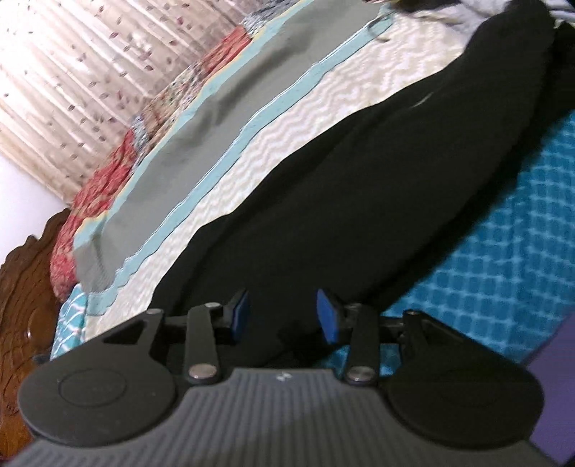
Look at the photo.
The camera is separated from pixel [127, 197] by 29.3 inches.
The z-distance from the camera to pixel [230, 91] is 20.9 inches.
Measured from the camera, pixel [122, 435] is 1.3 inches away.
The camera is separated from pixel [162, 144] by 25.5 inches.
